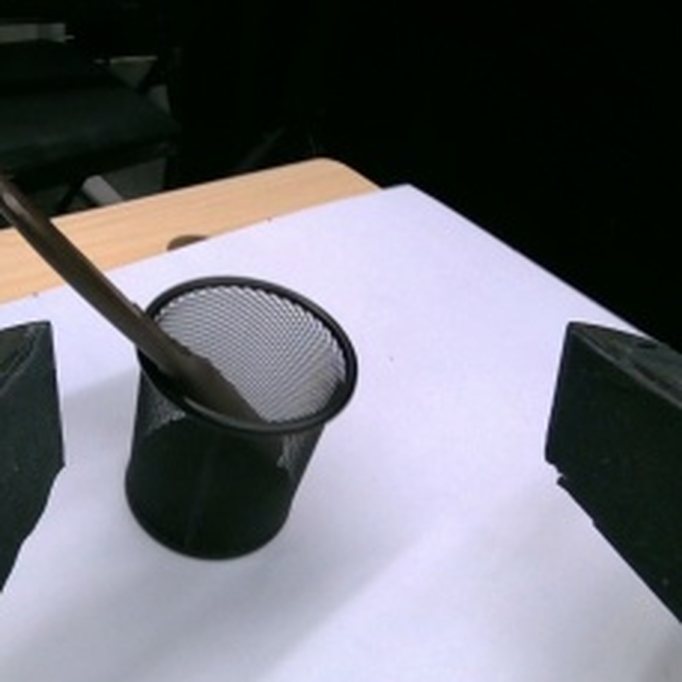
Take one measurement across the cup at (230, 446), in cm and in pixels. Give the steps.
Actual size ≈ 12.8 cm
Opposite edges: (208, 559), (264, 281)
Apparent size = √((264 − 208)² + (559 − 281)²) = 284 px
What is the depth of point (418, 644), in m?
0.288
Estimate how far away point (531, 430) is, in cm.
40.9
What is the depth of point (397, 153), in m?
1.408
